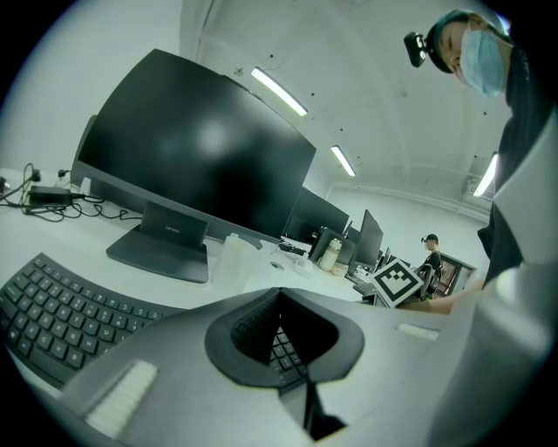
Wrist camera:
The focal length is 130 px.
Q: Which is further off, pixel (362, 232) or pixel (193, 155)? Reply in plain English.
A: The more distant is pixel (362, 232).
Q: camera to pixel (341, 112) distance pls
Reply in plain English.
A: The depth is 85.4 inches.
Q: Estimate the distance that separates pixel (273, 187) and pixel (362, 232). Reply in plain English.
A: Around 23.8 inches.
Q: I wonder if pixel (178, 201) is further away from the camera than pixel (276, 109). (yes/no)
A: No
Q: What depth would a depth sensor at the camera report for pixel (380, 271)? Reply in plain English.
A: I'd say 6.9 inches.
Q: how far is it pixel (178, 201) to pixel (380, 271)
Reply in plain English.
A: It's about 15.2 inches.
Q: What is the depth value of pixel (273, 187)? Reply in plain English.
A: The camera is 12.8 inches from pixel (273, 187).
